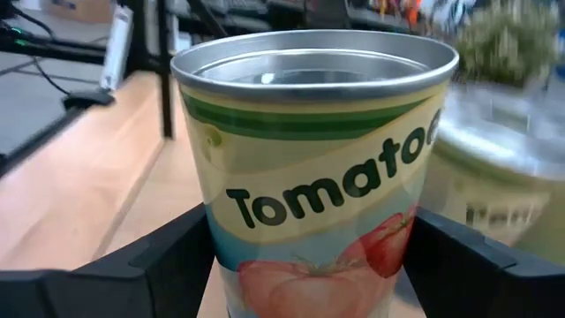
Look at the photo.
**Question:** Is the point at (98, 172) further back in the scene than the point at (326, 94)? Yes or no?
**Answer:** Yes

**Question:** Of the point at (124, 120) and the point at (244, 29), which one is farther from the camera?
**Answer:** The point at (244, 29)

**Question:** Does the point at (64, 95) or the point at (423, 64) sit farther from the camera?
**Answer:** The point at (64, 95)

